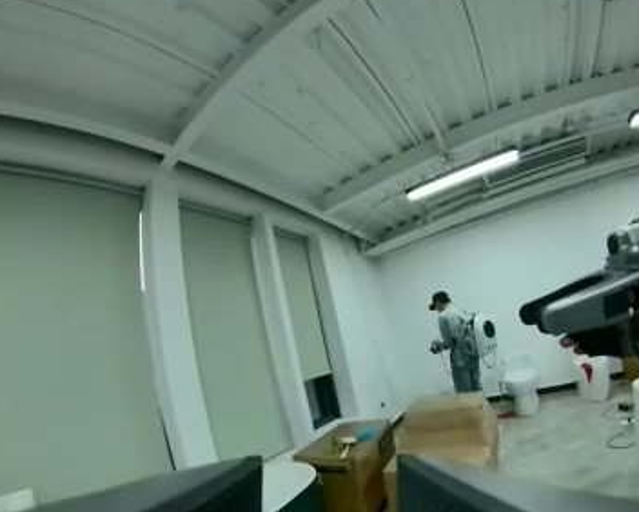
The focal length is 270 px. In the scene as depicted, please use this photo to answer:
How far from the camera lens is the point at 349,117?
2165 mm

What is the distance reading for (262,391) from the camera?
198.8 cm

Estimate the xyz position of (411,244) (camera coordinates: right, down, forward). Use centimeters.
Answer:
(136.9, -20.9, 405.7)

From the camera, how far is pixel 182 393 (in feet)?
4.486

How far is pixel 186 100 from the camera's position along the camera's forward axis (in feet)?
5.533

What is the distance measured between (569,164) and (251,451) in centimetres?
434.4

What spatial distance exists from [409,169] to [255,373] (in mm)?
2316

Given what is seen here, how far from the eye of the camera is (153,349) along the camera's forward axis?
1461 millimetres

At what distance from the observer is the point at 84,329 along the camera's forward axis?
4.018 feet

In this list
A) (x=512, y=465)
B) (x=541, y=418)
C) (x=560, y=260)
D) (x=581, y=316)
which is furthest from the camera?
(x=560, y=260)

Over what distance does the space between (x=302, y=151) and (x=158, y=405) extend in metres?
2.240

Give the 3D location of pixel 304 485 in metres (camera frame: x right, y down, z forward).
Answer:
(-0.092, 1.117, 1.044)

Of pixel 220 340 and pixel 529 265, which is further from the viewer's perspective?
pixel 529 265

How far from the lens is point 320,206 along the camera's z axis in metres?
3.085

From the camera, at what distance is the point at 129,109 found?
61.54 inches

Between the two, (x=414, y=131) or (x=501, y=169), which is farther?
(x=501, y=169)

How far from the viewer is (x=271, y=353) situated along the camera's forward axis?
2235 mm

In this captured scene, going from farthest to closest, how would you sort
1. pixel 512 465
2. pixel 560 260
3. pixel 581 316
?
pixel 560 260 > pixel 512 465 > pixel 581 316

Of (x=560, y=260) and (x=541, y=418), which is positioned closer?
(x=541, y=418)

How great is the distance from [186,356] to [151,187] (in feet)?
3.839

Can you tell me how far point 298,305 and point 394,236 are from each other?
1.851m

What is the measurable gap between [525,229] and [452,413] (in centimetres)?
288.9

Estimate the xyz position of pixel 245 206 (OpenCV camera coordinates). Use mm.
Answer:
(-652, -457, 2480)
